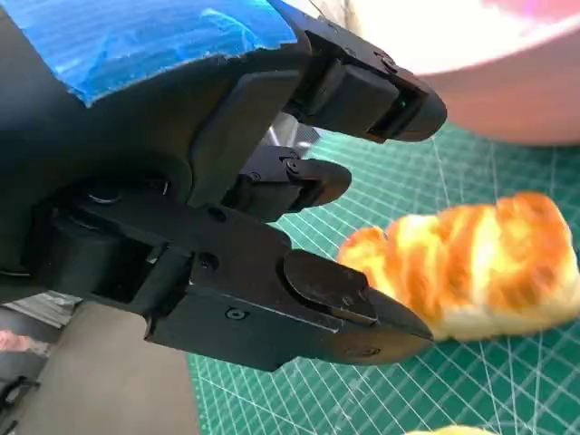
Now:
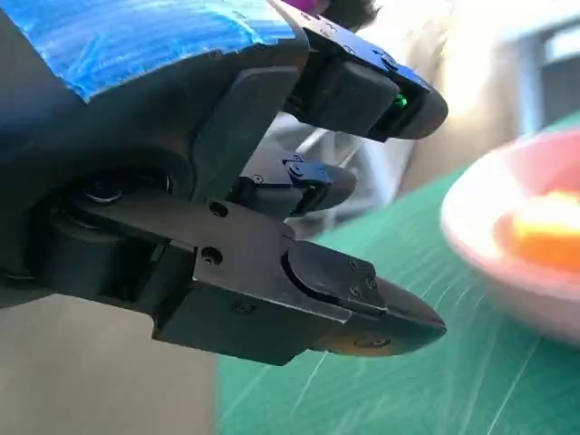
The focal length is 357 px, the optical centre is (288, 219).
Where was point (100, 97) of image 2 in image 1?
on the gripper
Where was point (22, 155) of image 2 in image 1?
on the gripper
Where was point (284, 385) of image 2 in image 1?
[267, 393]
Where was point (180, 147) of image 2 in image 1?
on the gripper
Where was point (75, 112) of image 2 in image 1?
on the gripper
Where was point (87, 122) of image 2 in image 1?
on the gripper
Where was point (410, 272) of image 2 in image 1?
[371, 191]
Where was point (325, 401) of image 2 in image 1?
[321, 390]
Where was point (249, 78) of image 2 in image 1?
on the gripper
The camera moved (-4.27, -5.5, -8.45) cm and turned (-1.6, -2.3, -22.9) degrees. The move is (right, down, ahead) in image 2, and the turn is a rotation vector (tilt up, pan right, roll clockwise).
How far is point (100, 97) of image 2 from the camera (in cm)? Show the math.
In image 1: it moves with the camera, so can't triangulate
Depth ≈ 5.1 cm
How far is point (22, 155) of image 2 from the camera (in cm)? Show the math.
In image 1: it moves with the camera, so can't triangulate
Depth ≈ 5.0 cm
